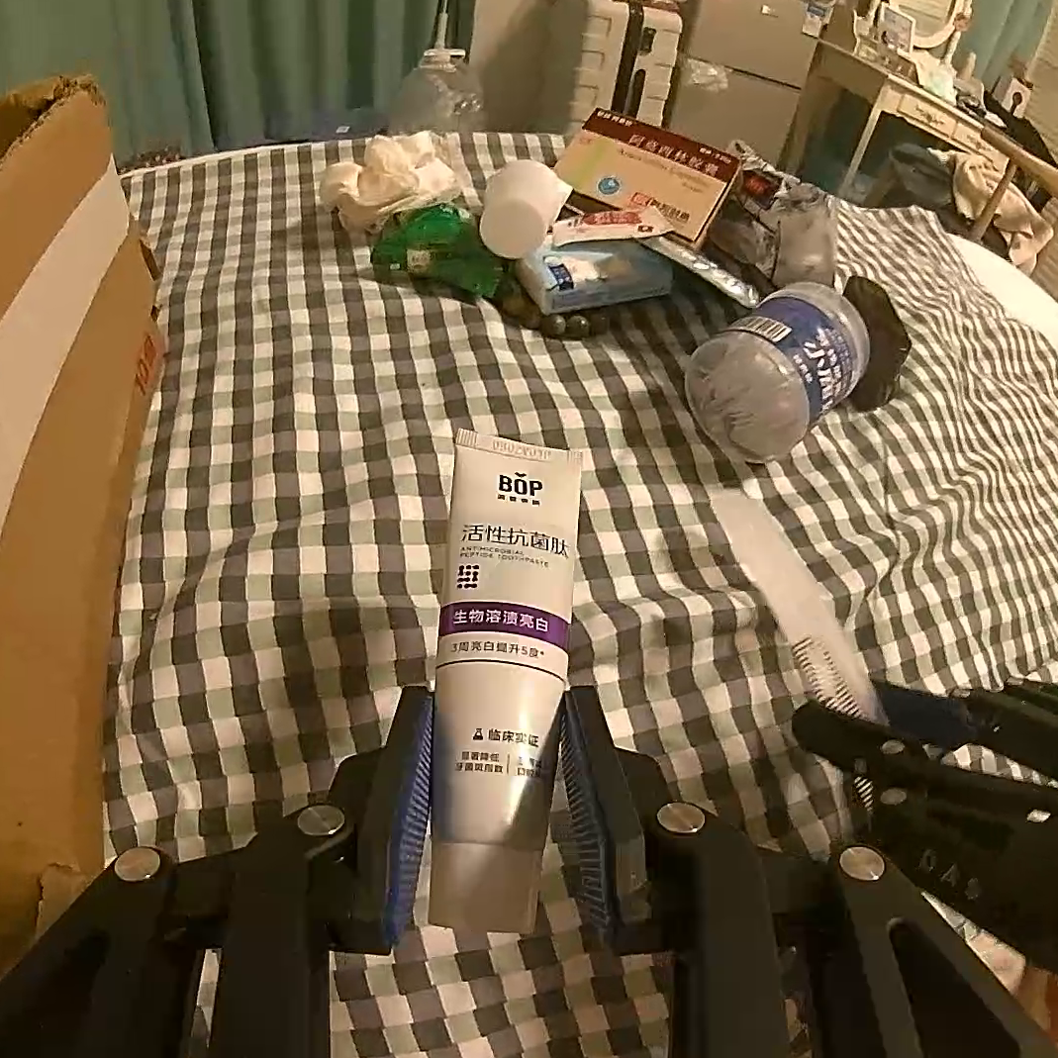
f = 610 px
Suppose a laser rangefinder on the camera measures both. Which reflection returns later, the comb or the white toothpaste tube? Answer: the comb
A curtain drawn across the picture starting from the left side would cover which first, the green packet at 435,245 or the comb? Answer: the green packet
If the comb were nudged slightly to the right in the image, would the gap between it and the white bottle at 520,206 in the photo shrink? Answer: no
